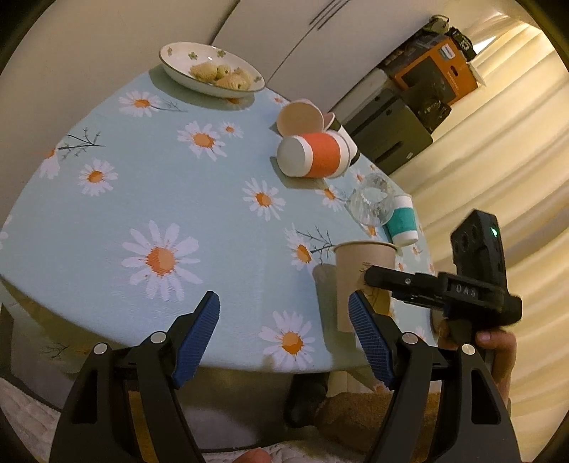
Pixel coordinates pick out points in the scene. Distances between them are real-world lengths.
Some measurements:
1. need distance pixel (164, 152) to pixel (160, 291)
14.4 centimeters
2. How far does pixel (229, 396) lie from the point of view of this shot?
46.5 centimeters
3. Let me know whether pixel (301, 141) is farther from the camera than 30 centimeters. (yes/no)
no
